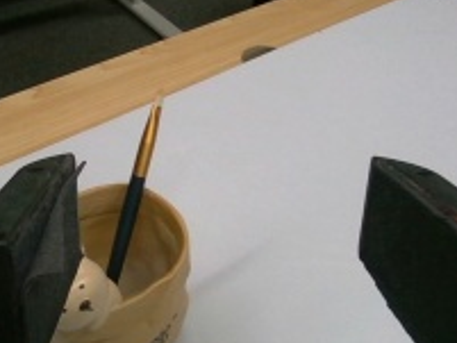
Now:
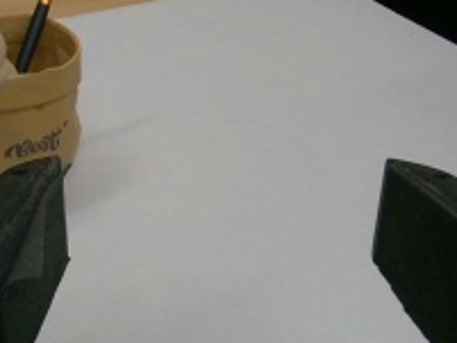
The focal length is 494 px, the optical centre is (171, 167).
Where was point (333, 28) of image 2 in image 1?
[455, 69]
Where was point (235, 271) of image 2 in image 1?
out of view
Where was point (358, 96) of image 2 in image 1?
out of view
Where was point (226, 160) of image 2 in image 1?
[356, 306]
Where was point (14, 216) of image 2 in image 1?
on the gripper
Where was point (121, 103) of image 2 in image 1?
[225, 230]
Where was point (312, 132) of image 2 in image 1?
hidden
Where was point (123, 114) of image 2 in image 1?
[229, 247]
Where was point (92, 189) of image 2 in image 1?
out of view
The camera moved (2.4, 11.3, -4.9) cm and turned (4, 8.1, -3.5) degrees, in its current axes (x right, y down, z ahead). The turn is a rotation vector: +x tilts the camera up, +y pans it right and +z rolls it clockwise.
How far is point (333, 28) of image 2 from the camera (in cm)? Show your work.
Match in image 1: (455, 69)
Lens distortion: small
Without the rotation = (455, 69) rotated by (-4, -8.1, 3.5) degrees = (370, 124)
Shift in y = 124 - 28 = 96 px
Pixels from centre = 124 - 167 = -43 px
Depth = (focal length × move down - pixels from centre × move ahead) / shift = (494 × 11.3 - (-43) × (-4.9)) / 96 = (5582.2 - 210.7) / 96 = 5371.5 / 96 = 56.0 cm
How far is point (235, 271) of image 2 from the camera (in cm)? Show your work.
Match in image 1: out of view, so can't triangulate
Depth by eye ≈ 27.2 cm
